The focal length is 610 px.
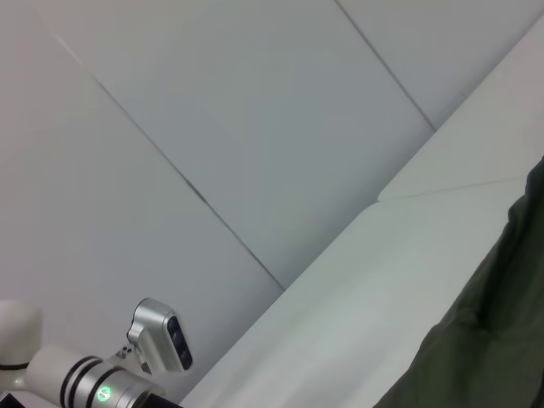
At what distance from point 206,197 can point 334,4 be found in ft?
1.309

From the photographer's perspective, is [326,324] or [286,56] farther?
[286,56]

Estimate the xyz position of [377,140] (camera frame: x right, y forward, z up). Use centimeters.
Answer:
(18.5, 107.9, 11.2)

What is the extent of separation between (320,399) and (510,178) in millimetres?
339

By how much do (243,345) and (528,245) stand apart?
0.469m

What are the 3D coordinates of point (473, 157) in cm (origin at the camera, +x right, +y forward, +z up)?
(28.0, 85.6, 6.4)

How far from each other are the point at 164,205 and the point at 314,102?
0.310m

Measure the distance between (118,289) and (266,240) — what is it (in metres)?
0.252

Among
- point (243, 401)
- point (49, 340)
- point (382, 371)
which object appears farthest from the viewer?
point (49, 340)

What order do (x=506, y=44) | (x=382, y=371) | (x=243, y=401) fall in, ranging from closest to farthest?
(x=382, y=371), (x=243, y=401), (x=506, y=44)

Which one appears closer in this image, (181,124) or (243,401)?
(243,401)

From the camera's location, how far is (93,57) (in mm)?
932

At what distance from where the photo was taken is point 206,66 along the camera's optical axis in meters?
0.989

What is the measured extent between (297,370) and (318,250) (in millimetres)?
365

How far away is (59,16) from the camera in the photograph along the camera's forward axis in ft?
3.000

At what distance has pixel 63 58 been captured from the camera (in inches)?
36.10

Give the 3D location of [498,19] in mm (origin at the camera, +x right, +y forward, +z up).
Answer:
(418, 1150, 341)

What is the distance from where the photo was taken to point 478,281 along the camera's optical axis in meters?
0.532

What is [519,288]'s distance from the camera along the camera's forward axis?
0.521 metres

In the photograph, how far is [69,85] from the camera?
0.920 metres

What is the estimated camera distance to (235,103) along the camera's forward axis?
100.5 cm

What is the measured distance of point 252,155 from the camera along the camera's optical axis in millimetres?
1014

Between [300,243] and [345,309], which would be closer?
[345,309]
